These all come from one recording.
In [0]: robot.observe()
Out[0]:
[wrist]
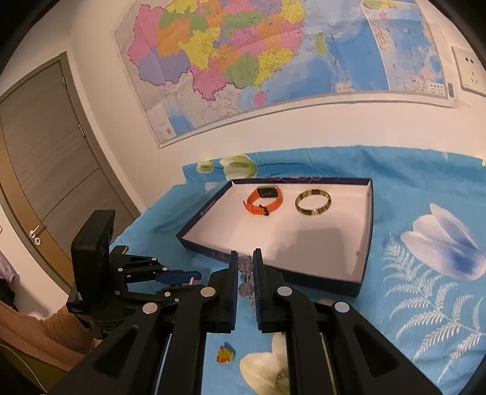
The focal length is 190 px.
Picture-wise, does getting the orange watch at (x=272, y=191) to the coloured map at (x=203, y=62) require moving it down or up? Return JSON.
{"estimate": "up"}
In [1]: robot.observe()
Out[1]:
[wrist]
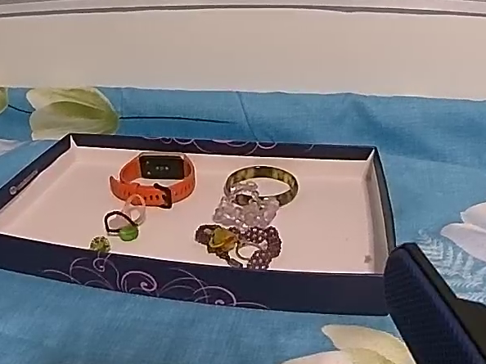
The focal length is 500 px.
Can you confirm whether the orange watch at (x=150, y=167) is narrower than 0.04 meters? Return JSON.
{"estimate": false}
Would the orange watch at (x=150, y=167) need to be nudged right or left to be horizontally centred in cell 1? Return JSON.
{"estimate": "right"}
